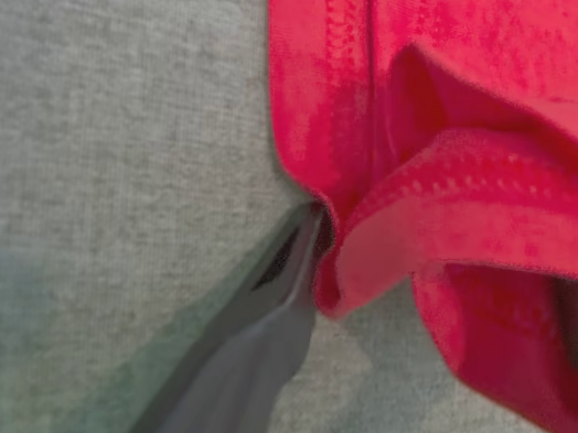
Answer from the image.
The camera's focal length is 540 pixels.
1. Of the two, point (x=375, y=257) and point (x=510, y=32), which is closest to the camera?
point (x=375, y=257)
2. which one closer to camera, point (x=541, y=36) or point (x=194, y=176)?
point (x=194, y=176)
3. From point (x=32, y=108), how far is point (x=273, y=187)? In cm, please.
3.8 centimetres
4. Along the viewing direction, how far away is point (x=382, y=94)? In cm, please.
10.3 centimetres
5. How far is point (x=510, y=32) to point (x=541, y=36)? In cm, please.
0.8 centimetres
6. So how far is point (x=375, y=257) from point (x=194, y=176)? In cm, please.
3.4 centimetres
